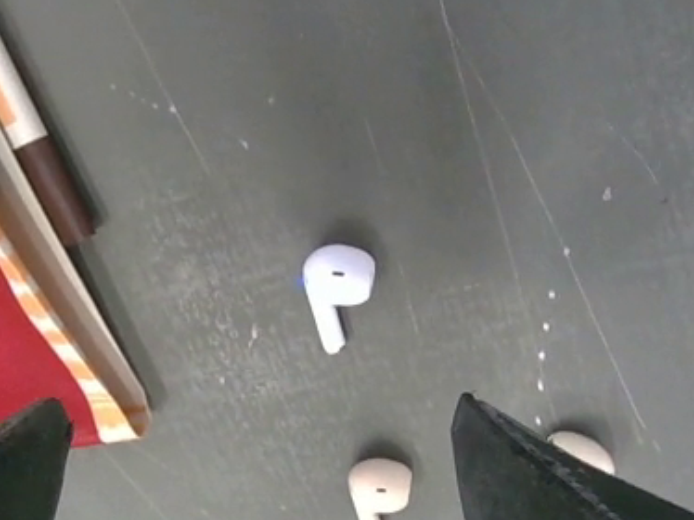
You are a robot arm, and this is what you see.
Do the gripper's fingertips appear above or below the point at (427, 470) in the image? above
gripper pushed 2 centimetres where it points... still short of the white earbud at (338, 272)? yes
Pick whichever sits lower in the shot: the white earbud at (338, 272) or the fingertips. the fingertips
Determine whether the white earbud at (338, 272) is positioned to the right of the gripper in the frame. yes
